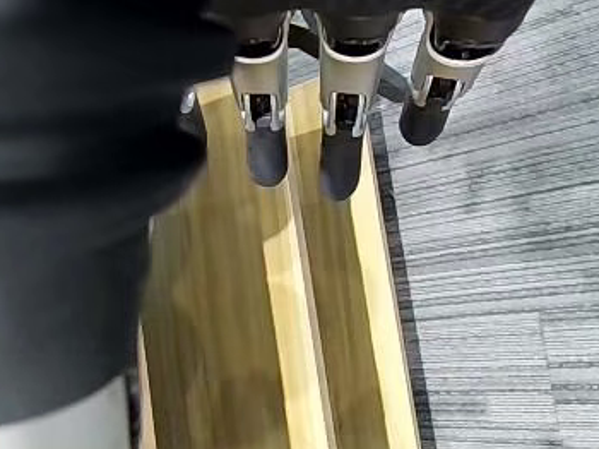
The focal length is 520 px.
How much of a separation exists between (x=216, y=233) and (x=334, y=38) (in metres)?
0.324

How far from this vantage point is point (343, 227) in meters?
0.572

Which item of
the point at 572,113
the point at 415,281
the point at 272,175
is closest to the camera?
the point at 272,175

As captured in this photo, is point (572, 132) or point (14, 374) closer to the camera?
point (14, 374)

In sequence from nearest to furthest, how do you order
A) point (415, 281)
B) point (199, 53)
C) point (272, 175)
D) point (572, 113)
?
point (199, 53) → point (272, 175) → point (572, 113) → point (415, 281)

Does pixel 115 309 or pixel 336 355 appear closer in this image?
pixel 115 309

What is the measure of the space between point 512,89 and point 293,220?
331 millimetres

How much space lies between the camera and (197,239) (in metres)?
0.442

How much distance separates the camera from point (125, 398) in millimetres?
70

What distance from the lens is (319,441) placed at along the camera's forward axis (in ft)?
1.286

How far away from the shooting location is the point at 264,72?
0.119 meters

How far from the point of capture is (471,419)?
61.3cm

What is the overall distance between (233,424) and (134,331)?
1.280ft

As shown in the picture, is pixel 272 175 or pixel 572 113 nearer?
pixel 272 175

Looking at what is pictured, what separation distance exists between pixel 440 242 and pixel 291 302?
29.0cm

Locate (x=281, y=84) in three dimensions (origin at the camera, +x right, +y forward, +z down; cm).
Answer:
(-0.5, 13.0, -3.5)

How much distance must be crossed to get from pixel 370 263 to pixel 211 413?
0.745ft

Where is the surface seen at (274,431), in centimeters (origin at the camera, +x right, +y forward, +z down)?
(-2.0, 40.6, 15.9)

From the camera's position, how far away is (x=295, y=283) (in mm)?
396

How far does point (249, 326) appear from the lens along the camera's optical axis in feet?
1.367

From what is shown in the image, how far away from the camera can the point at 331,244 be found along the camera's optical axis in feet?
1.891

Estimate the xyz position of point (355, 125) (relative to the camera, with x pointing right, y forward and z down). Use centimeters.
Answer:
(1.6, 15.2, -2.9)

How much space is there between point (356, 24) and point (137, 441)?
0.090 metres
